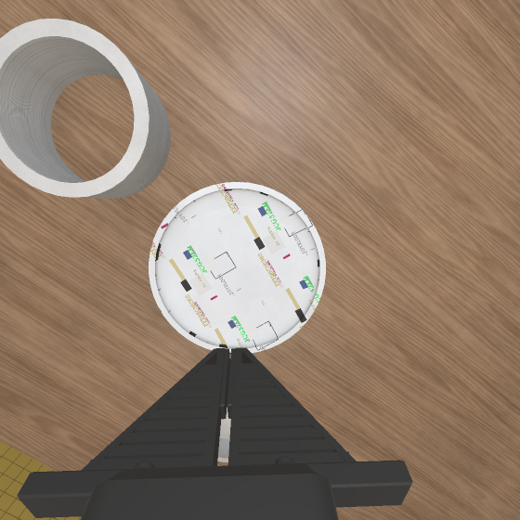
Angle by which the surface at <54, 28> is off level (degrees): 0 deg
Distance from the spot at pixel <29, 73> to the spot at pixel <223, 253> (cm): 16.1 centimeters
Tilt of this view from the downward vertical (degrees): 11 deg
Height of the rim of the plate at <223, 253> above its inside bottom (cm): 0.8 centimeters
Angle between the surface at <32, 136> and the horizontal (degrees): 90 deg
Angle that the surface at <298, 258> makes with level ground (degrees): 3 deg
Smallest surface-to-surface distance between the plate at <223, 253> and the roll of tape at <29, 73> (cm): 2.5 centimeters
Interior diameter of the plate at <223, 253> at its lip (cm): 12.6 centimeters
